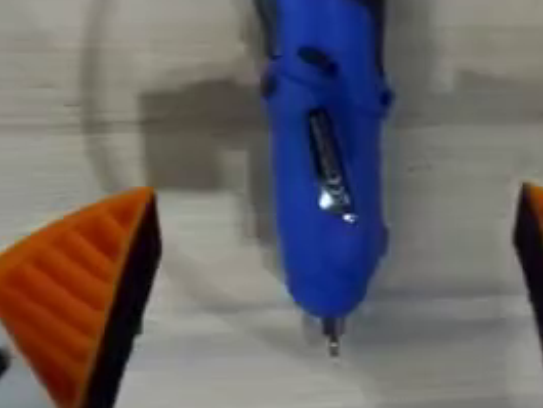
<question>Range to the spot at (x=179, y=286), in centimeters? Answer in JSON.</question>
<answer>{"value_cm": 36.1}</answer>
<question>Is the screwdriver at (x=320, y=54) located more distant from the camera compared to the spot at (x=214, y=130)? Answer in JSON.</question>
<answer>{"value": false}</answer>
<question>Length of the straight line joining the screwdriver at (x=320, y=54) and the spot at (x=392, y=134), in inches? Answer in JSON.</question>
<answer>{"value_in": 2.7}</answer>
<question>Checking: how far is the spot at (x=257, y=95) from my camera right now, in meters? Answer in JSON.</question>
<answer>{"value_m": 0.336}</answer>
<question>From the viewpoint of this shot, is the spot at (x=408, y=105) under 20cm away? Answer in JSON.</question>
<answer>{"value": false}</answer>
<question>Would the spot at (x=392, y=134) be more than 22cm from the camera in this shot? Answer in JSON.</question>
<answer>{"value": true}</answer>
